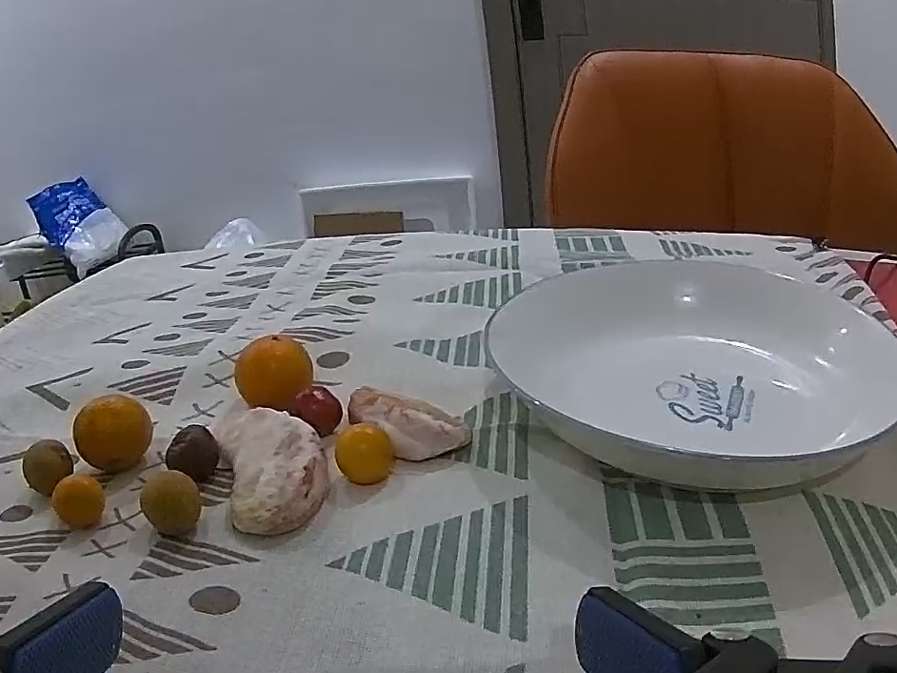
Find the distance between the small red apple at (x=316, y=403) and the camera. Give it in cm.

33 cm

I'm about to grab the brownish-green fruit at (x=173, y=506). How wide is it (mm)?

26 mm

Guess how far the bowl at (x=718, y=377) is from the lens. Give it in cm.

32 cm

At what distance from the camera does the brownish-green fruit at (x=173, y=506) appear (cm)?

28 cm

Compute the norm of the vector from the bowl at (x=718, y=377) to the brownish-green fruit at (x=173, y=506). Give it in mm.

266 mm

